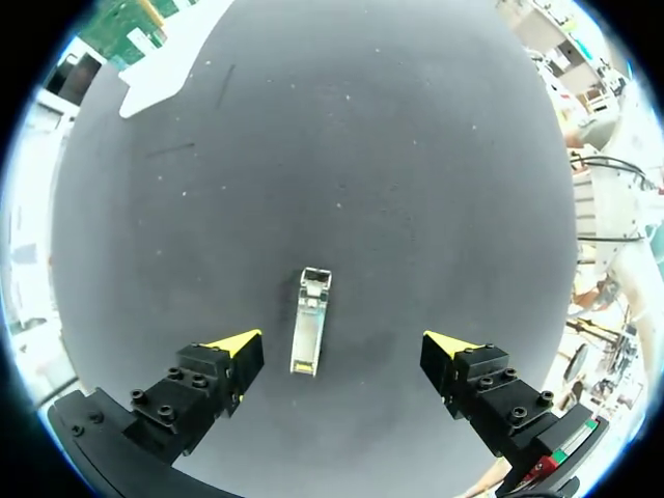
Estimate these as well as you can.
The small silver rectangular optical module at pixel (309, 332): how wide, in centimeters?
Roughly 1.4 centimeters.

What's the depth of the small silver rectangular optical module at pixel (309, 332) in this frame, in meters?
Roughly 0.105 meters.

